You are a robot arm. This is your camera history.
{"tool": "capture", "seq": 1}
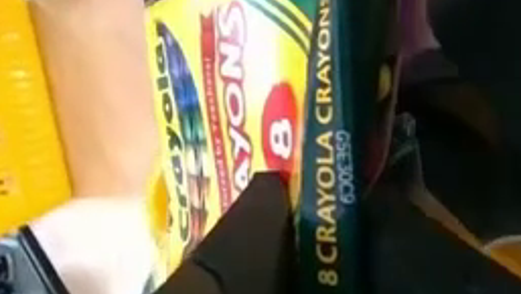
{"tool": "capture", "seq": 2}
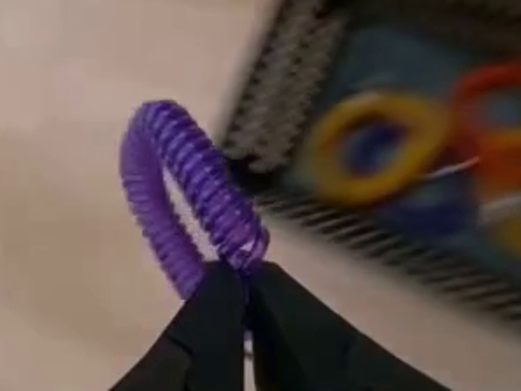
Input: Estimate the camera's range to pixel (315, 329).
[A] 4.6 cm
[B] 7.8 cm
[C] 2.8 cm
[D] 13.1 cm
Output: B
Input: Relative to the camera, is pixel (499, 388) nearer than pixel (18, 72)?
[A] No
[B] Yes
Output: B
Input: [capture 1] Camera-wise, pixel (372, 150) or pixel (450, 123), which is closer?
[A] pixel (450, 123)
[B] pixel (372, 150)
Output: B
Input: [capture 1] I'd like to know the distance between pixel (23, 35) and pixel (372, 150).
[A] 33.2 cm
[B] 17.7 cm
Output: A
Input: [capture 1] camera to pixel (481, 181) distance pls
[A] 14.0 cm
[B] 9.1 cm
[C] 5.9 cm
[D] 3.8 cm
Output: A
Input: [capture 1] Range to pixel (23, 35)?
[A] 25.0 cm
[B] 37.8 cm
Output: B
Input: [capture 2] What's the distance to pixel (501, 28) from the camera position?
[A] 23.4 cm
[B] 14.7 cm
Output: A
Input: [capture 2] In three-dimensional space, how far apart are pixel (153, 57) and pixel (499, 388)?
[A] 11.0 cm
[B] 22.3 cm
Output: B
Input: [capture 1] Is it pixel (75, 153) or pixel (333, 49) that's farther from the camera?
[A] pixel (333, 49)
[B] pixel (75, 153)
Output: B
